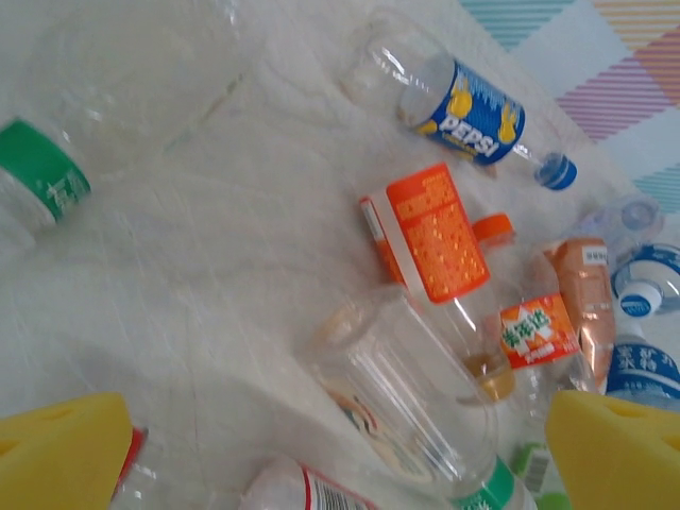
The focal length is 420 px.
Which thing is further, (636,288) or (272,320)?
(636,288)

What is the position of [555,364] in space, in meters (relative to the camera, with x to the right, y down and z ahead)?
(0.159, 0.078, 0.297)

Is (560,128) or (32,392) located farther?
(560,128)

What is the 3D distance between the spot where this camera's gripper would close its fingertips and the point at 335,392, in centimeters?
12.5

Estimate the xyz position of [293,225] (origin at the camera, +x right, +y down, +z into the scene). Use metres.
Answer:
(-0.024, -0.019, 0.254)

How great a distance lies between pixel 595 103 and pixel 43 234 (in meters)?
0.563

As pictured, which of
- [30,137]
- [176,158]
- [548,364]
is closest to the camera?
[30,137]

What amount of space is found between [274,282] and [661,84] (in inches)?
19.21

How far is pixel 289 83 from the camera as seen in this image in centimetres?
28.1

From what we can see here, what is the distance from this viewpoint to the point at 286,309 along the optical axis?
0.237 m

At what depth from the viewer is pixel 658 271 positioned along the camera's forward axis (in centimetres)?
40.4

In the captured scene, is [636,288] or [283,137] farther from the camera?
[636,288]

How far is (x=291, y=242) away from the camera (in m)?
0.251

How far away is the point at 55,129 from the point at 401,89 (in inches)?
8.10

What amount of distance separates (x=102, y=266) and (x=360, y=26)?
0.889 ft

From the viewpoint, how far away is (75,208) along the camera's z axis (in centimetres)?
19.4

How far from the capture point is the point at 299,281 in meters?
0.247

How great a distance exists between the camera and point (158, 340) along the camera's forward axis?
0.199 m

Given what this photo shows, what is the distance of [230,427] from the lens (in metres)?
0.205

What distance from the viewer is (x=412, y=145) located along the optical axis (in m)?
0.331

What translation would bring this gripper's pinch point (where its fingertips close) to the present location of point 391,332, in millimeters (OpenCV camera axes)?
(28, 2, 114)

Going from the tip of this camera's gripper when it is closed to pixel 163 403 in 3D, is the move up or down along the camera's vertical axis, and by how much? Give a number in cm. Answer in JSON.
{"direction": "down", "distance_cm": 3.3}

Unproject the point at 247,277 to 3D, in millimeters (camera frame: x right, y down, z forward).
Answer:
(-48, 12, 230)

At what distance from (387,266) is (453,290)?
0.044 m

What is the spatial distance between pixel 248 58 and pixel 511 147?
0.664ft

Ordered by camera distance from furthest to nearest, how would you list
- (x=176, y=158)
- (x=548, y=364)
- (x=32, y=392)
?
(x=548, y=364) > (x=176, y=158) > (x=32, y=392)

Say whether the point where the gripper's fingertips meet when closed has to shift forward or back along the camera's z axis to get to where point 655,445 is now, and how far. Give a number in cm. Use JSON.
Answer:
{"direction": "back", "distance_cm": 2.8}
